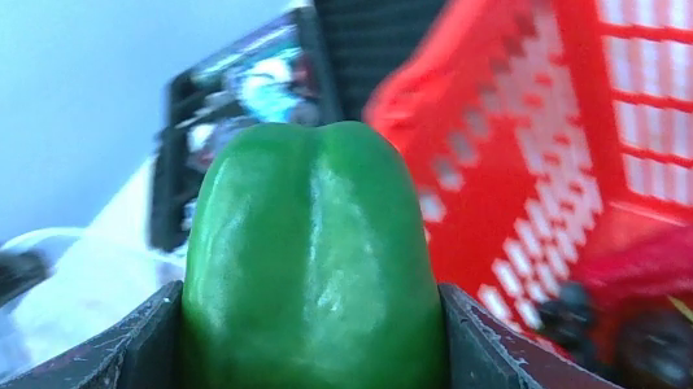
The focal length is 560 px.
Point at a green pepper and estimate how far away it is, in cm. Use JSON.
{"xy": [314, 332], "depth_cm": 11.6}
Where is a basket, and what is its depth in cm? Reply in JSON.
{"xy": [636, 91], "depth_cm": 33.1}
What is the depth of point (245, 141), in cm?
13.1
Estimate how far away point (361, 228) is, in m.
0.121
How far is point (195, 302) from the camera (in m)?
0.121
